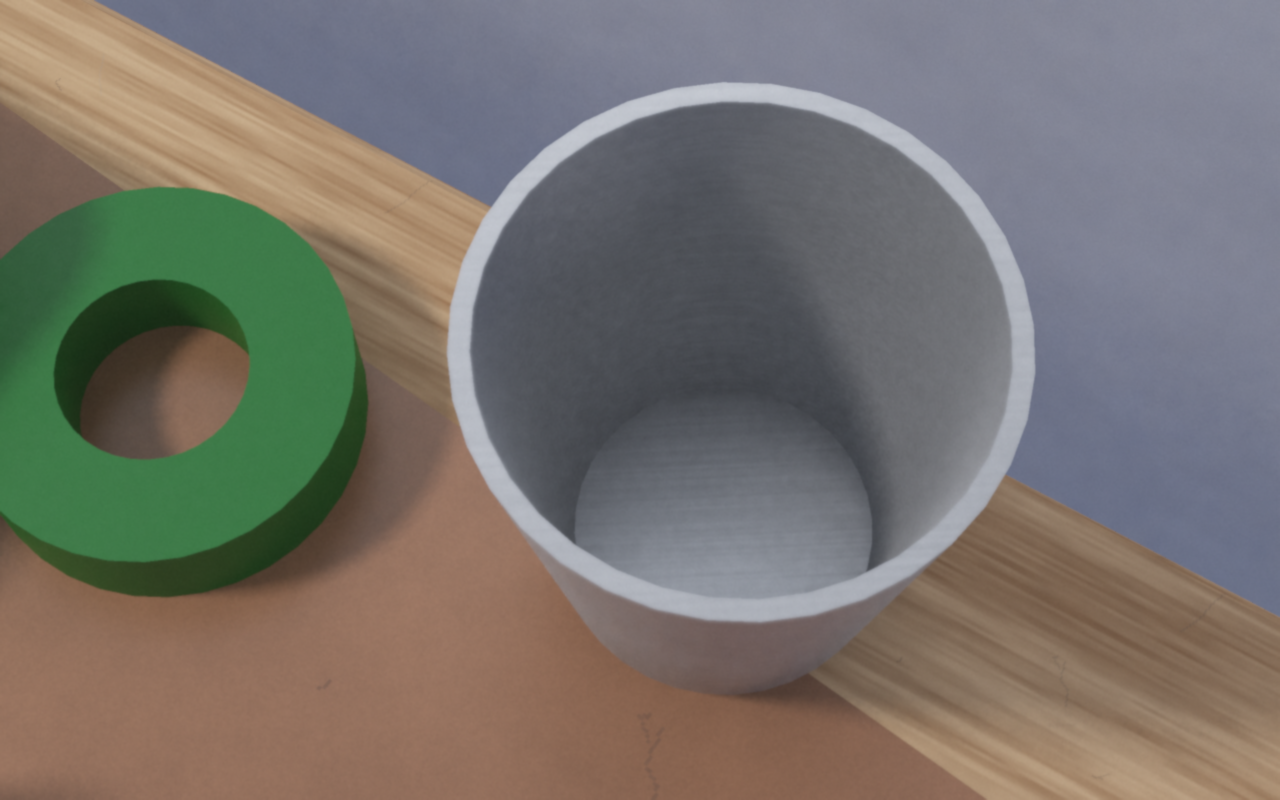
Between point [59, 3] and point [967, 383], the one closer to the camera is point [967, 383].
A string stretched from point [804, 149] to point [29, 514] would measure 13.7 centimetres.
Comparing the cup at [739, 373] and point [1091, 179], the smaller distance from the camera belongs to the cup at [739, 373].
From where the picture was taken, point [804, 149] is about 33.0 centimetres away.
